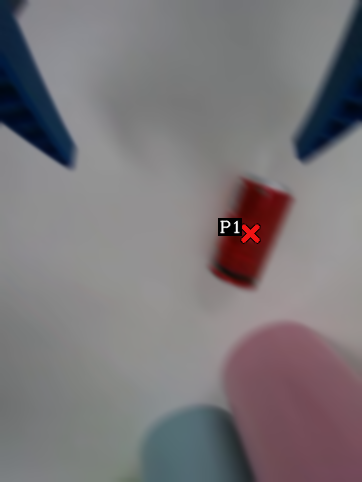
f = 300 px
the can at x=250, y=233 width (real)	5 centimeters
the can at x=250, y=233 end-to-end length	10 centimeters
